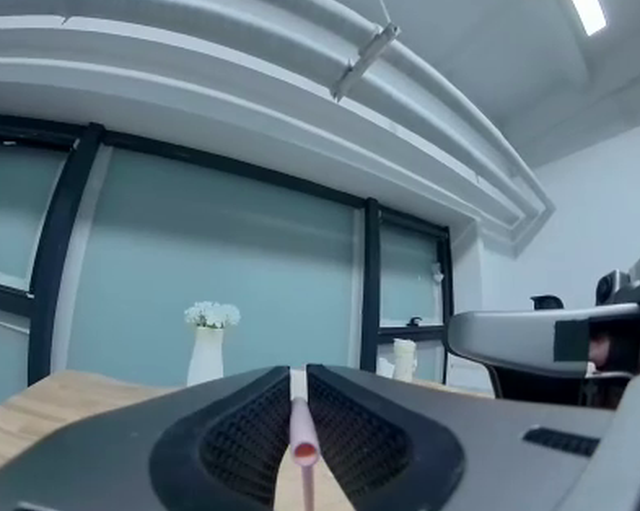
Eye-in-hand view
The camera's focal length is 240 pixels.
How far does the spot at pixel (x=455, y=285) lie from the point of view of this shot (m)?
The camera sees the spot at pixel (x=455, y=285) at a depth of 1.91m.
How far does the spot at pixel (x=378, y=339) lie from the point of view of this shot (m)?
The camera sees the spot at pixel (x=378, y=339) at a depth of 1.47m.
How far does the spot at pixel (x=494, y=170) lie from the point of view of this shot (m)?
The camera sees the spot at pixel (x=494, y=170) at a depth of 1.50m.
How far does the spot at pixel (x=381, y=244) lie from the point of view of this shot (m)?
The camera sees the spot at pixel (x=381, y=244) at a depth of 1.69m.
